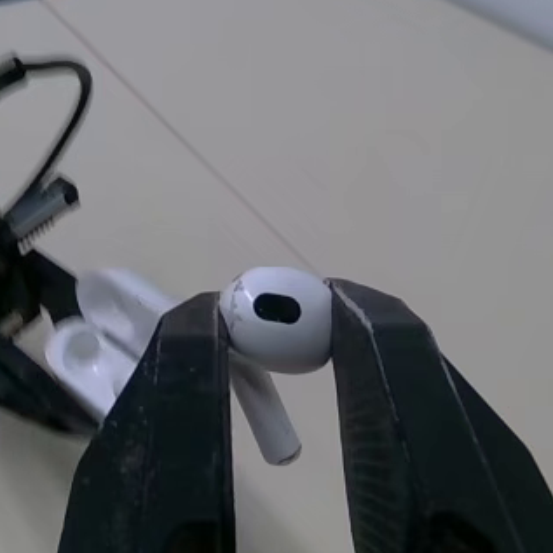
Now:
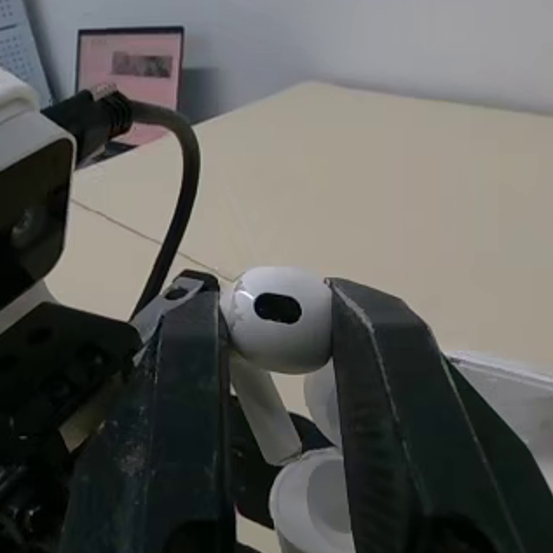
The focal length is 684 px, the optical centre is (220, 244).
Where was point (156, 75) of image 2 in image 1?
out of view
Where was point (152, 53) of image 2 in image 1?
out of view
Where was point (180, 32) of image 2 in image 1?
out of view
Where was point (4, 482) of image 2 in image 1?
out of view
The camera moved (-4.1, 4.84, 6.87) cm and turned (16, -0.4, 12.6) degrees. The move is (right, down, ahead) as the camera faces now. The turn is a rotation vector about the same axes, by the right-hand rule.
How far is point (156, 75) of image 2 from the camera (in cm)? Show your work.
Match in image 1: out of view, so can't triangulate
Depth ≈ 101.4 cm
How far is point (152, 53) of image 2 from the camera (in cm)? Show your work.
Match in image 1: out of view, so can't triangulate
Depth ≈ 100.9 cm
